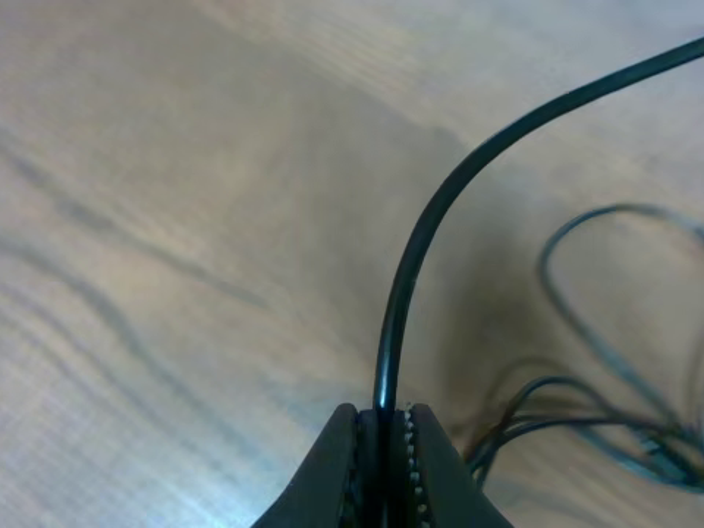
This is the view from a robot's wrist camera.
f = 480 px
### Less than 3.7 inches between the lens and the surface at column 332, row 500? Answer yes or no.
Yes

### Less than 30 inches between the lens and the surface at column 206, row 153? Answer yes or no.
Yes

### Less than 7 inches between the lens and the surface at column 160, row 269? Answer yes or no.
No

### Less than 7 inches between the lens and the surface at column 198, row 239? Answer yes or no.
No

